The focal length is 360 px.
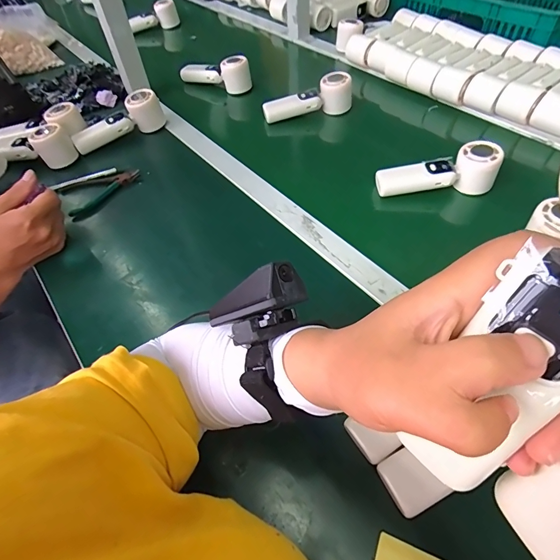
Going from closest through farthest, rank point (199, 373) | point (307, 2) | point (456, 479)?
point (456, 479) → point (199, 373) → point (307, 2)

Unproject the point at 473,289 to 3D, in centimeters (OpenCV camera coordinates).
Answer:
(7.8, 0.4, 14.6)

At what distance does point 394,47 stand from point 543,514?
2.605 ft

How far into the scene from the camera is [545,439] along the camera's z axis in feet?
0.443

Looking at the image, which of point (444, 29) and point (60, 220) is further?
point (444, 29)

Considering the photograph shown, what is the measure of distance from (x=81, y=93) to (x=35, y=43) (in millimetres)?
239

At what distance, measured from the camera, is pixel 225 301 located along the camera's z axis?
0.801 ft

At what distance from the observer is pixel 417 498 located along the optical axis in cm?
28.3

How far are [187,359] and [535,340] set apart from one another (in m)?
0.226

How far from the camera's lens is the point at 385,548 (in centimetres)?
27.9

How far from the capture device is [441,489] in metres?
0.281

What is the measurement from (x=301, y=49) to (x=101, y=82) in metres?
0.494

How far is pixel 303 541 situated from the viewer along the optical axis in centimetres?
28.5

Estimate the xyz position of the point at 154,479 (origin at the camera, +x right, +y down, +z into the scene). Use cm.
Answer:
(-7.6, 12.0, 21.9)

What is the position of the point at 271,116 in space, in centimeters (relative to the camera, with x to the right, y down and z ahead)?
(-1.6, -30.3, 66.9)

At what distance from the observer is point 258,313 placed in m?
0.218

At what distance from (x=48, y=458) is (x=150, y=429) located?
66 mm

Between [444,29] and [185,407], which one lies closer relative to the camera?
[185,407]

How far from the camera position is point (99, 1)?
2.022 ft

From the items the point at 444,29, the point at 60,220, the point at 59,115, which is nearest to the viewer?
the point at 60,220

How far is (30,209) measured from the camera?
43.8 centimetres

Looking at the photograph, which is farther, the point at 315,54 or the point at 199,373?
the point at 315,54

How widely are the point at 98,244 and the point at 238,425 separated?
0.356m
